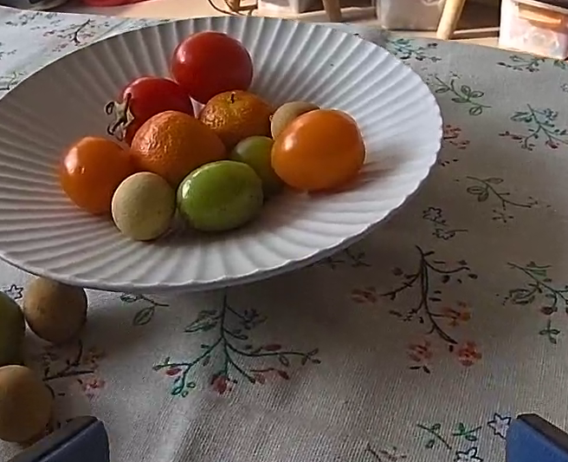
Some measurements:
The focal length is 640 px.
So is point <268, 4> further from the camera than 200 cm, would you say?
nope
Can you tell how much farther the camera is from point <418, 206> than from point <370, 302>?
roughly 4.3 cm
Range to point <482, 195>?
roughly 28.5 cm
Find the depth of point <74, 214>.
roughly 25.6 cm
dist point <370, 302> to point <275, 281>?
roughly 3.7 cm
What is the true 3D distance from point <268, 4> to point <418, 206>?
roughly 111.7 cm
